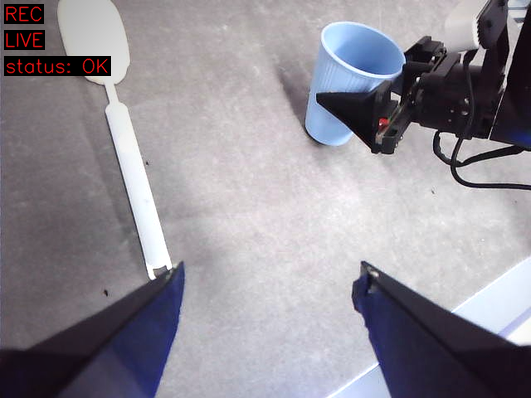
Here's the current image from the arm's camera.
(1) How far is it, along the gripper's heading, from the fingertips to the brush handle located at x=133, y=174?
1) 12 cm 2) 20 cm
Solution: 2
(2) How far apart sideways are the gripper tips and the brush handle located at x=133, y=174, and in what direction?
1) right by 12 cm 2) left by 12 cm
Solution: 2
